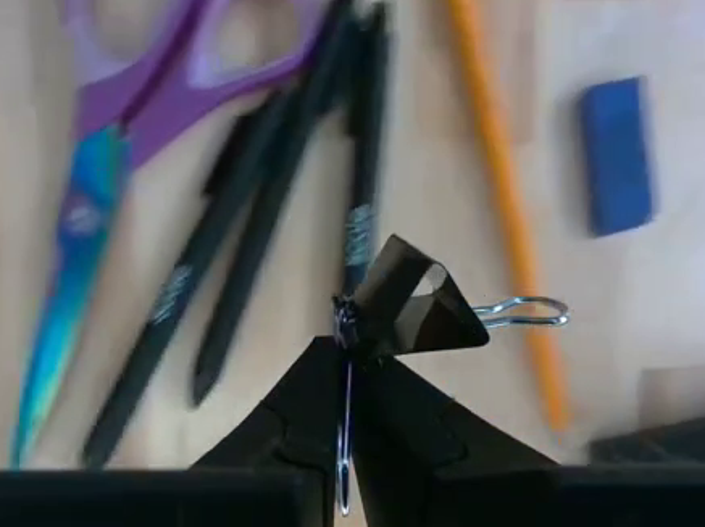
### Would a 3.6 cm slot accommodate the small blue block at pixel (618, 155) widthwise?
yes

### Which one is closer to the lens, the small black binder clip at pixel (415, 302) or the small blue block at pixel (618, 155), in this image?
the small black binder clip

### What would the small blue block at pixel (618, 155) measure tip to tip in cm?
5.0 cm

